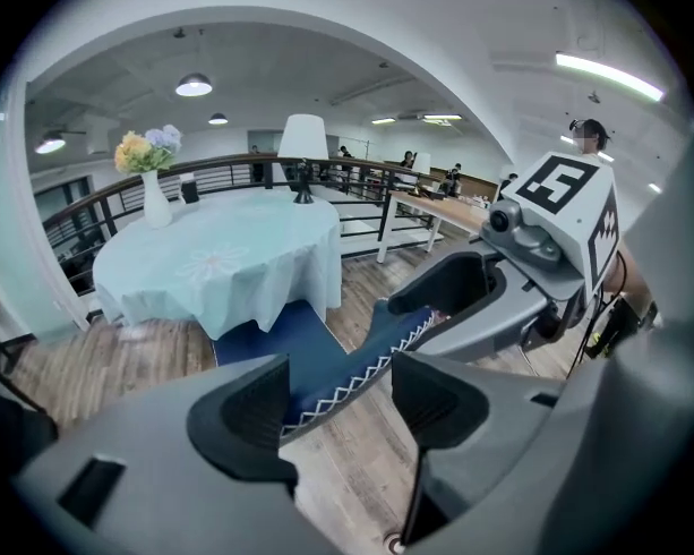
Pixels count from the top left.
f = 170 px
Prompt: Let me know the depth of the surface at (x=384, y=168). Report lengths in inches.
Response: 57.8 inches.

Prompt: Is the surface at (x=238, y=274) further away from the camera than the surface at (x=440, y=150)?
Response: Nope.

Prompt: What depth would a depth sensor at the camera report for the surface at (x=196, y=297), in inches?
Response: 9.7 inches.

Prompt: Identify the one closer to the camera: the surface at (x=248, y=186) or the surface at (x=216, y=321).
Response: The surface at (x=216, y=321).

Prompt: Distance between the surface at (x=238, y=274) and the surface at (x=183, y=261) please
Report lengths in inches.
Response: 5.6 inches.

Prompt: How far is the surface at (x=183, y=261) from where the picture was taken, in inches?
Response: 10.9 inches.

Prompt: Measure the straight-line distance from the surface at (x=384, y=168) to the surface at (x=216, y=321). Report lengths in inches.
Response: 69.3 inches.

